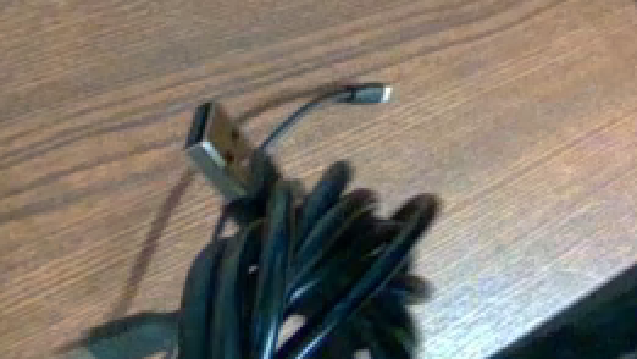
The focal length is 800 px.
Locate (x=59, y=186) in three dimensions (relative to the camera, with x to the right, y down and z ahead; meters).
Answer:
(-0.097, 0.003, 0.289)

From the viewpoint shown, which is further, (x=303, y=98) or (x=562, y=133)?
(x=562, y=133)

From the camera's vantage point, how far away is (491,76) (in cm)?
42.1

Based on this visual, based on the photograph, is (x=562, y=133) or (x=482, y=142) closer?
(x=482, y=142)

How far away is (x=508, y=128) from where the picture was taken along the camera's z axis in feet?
1.369

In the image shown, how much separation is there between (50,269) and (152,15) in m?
0.118

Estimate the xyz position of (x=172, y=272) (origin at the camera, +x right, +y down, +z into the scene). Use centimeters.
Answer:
(-5.6, 3.5, 30.1)

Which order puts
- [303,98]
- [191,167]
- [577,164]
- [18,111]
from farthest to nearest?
[577,164] > [303,98] > [191,167] > [18,111]

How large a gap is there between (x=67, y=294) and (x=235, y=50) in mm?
131

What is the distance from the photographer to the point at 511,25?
1.448 feet

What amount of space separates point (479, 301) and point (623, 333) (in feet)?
0.752

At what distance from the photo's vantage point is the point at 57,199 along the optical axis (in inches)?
11.30

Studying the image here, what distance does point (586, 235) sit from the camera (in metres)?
0.421

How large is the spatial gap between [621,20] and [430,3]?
0.147 m

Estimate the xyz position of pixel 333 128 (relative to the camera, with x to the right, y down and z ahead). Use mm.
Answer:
(6, -23, 360)

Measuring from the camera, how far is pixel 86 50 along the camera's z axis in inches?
12.23

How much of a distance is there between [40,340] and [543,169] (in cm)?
26.7

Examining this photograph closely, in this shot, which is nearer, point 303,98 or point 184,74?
point 184,74

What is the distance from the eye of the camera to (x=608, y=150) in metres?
0.450

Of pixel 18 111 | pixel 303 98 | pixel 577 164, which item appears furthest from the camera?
pixel 577 164

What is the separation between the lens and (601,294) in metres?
0.150

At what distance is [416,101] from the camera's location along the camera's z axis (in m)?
0.391

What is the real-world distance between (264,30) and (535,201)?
163mm
